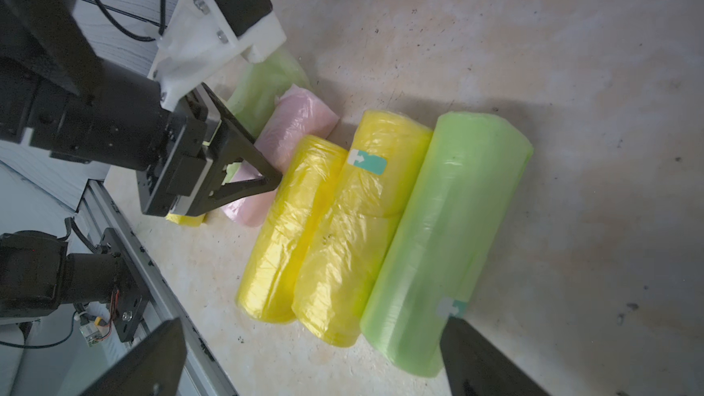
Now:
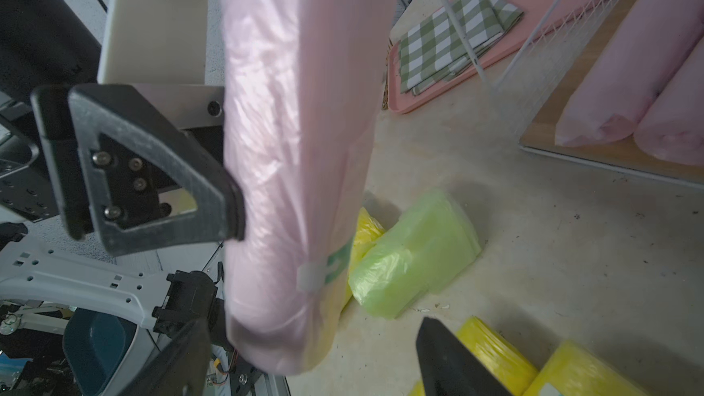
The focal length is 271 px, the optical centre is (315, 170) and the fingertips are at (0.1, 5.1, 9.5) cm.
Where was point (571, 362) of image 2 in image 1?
[369, 122]
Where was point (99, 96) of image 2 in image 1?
out of view
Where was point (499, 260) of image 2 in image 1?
[328, 92]
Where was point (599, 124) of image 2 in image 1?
out of view
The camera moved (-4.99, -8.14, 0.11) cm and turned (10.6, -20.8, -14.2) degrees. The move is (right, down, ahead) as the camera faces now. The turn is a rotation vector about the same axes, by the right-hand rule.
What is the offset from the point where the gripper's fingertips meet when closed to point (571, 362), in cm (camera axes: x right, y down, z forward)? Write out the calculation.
In image 1: (369, 122)
Lens distortion: small, but non-square pixels can throw off triangulation
Estimated depth ≈ 15.2 cm
Right of the camera ≈ 14.5 cm
Down from the camera ≈ 10.1 cm
Offset = (right, down, depth) − fingertips = (14.5, 10.1, 15.2) − (0.1, 5.1, 9.5) = (14.4, 5.0, 5.7) cm
Between the fingers? no
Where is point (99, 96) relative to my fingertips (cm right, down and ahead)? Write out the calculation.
In image 1: out of view, so can't triangulate
Estimated depth ≈ 9.4 cm
Right of the camera ≈ -7.5 cm
Down from the camera ≈ -2.4 cm
Offset = (right, down, depth) − fingertips = (-7.5, -2.4, 9.4) − (0.1, 5.1, 9.5) = (-7.6, -7.5, -0.1) cm
Between the fingers? no
